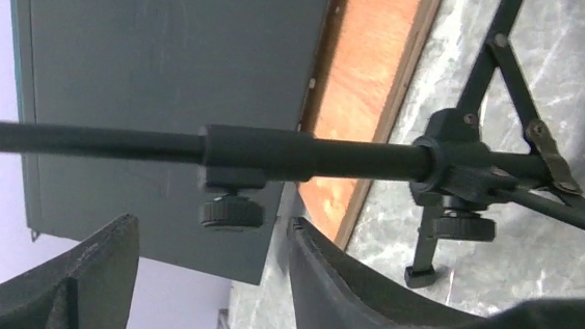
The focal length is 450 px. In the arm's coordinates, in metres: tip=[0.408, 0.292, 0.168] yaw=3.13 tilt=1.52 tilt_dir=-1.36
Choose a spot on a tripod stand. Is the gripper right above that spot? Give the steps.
Tripod stand: at (464, 177)
Where the gripper would land: (228, 223)
Error right in the image ≈ 0.016 m
Error up in the image ≈ 0.018 m
Image right, in the arm's axes = (cos(yaw), sin(yaw)) = (cos(3.13), sin(3.13)) = (-1.000, 0.012)
Image up, in the arm's axes = (-sin(yaw), cos(yaw)) = (-0.012, -1.000)
Move = error right * image right + error up * image up = 0.016 * (-1.000, 0.012) + 0.018 * (-0.012, -1.000) = (-0.016, -0.018) m
Goal = tip + move = (0.408, 0.292) + (-0.016, -0.018) = (0.392, 0.274) m
Length of the move = sqrt((-0.016)^2 + (-0.018)^2) = 0.024 m
Lined up (within 0.02 m)? 0.024 >= 0.02, so no
